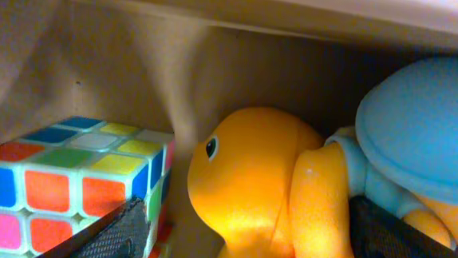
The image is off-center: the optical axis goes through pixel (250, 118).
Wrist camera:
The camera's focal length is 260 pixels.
With axes x right, y down, z forward, give the vector in cm that goes from the camera to the orange toy.
Answer: (0.8, 2.4, 9.2)
